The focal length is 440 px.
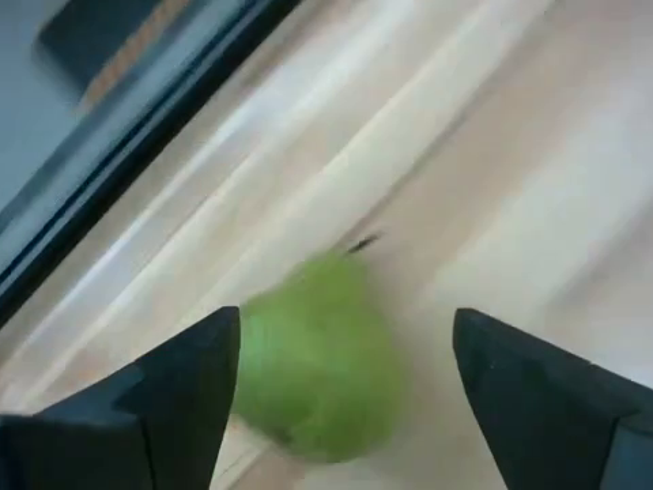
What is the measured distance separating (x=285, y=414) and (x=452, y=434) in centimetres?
8.1

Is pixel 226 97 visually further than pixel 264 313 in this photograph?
Yes

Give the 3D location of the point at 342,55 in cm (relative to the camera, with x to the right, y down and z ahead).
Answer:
(0.9, -11.3, 26.3)

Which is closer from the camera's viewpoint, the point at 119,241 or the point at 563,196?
the point at 563,196

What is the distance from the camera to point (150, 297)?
26.3cm

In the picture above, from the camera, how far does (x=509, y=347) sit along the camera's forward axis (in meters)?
0.083

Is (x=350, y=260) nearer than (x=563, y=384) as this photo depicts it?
No

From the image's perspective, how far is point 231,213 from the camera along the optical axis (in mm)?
260

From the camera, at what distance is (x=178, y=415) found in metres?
0.067

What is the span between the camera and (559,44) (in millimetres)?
228

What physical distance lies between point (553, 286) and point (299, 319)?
0.383 feet

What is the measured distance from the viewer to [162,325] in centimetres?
25.6

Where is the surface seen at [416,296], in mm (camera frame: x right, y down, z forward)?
(44, 25, 219)

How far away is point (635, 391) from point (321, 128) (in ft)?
0.706

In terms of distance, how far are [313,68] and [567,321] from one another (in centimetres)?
19.4

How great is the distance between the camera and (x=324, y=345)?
0.178 meters

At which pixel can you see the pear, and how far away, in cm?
(319, 361), 17.4 cm

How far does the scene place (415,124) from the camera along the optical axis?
240 mm
